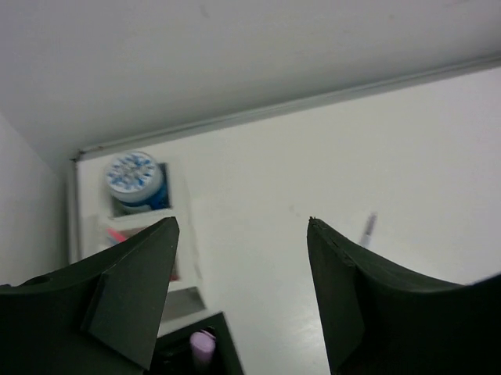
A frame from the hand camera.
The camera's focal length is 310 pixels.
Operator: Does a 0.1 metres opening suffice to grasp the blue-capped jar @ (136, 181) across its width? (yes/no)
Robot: yes
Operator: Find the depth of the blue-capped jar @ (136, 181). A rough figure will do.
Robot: 36 centimetres
